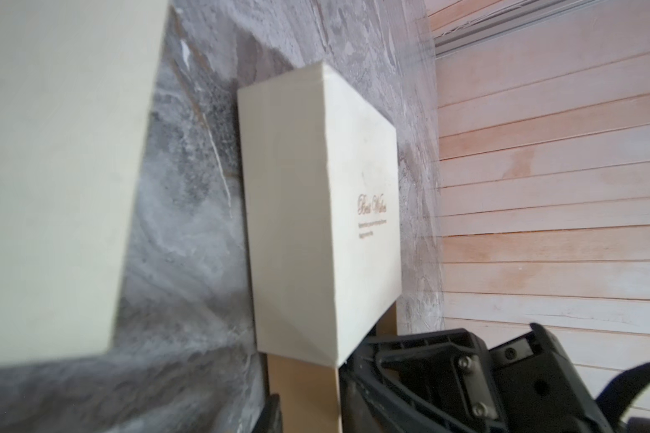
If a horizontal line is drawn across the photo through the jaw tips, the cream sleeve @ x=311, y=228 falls above it.
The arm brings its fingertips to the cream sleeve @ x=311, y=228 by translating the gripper 1 millimetre to the left, 49 millimetres up and 23 millimetres forward.
